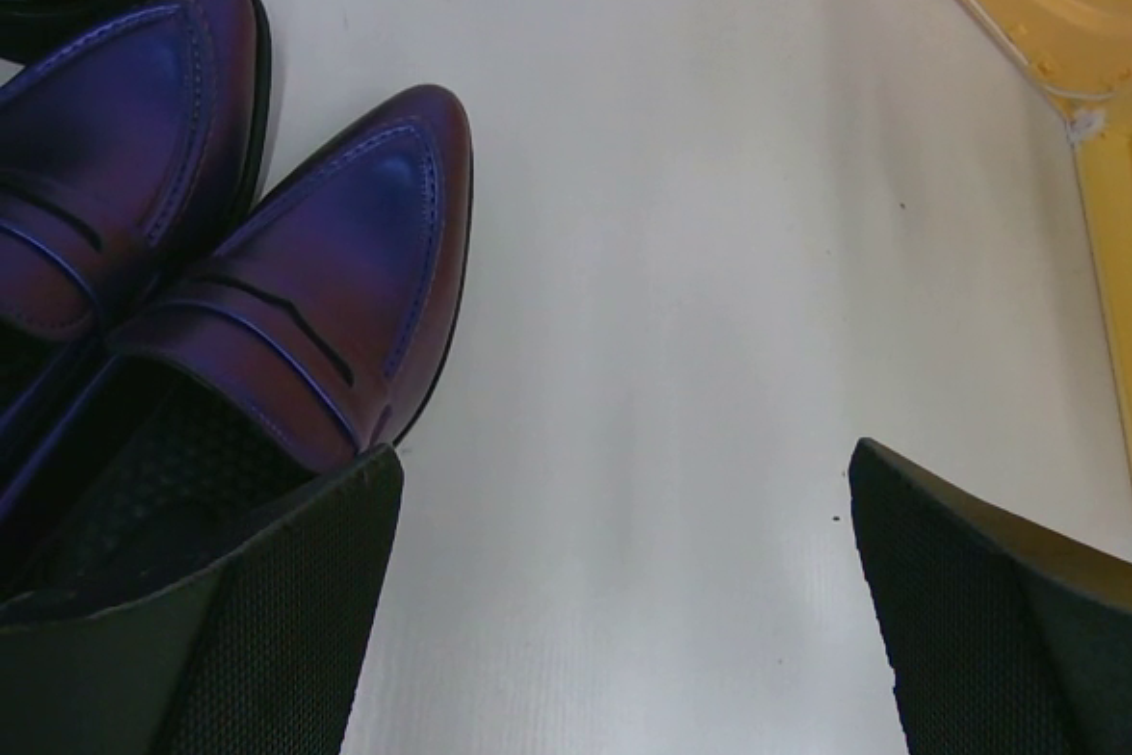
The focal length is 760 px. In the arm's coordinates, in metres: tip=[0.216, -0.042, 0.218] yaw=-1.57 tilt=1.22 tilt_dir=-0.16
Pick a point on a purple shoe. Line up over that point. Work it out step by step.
Purple shoe: at (135, 128)
Spot straight below the gripper: (439, 538)
Offset right in the image: about -0.130 m
Offset up in the image: about 0.139 m
Image right, in the arm's axes = (cos(yaw), sin(yaw)) = (cos(-1.57), sin(-1.57)) = (0.001, -1.000)
Image up, in the arm's axes = (-sin(yaw), cos(yaw)) = (1.000, 0.001)
Move = offset right * image right + offset up * image up = -0.130 * (0.001, -1.000) + 0.139 * (1.000, 0.001) = (0.139, 0.130) m
Target = tip + move = (0.216, -0.042) + (0.139, 0.130) = (0.355, 0.088) m
Length of the move = sqrt(0.139^2 + 0.130^2) = 0.190 m
Lined up before moving (within 0.02 m)? 0.190 >= 0.02, so no
